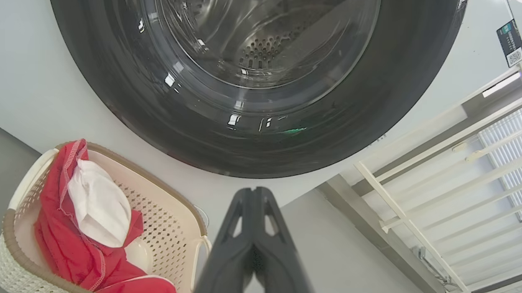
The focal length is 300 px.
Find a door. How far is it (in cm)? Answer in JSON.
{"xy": [414, 66], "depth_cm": 37.9}
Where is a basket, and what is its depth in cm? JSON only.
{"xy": [35, 290], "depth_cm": 35.6}
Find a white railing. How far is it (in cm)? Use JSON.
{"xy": [476, 192], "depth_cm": 161.1}
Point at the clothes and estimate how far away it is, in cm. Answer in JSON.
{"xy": [86, 241], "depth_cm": 43.1}
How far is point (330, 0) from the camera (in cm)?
38.6
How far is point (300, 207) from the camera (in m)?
1.310
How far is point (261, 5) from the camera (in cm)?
42.0
